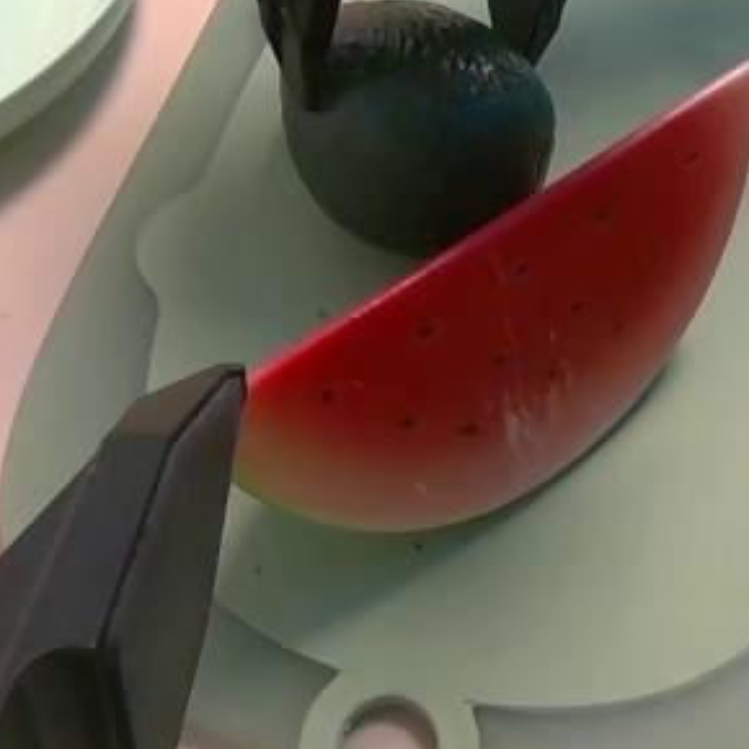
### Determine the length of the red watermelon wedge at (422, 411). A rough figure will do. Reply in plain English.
About 107 mm, I think.

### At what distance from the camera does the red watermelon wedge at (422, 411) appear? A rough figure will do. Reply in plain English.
Around 181 mm.

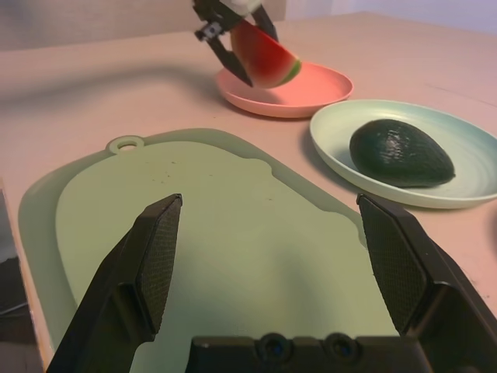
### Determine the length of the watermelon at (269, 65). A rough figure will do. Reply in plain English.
About 90 mm, I think.

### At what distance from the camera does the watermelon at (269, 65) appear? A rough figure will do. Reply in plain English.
Around 358 mm.

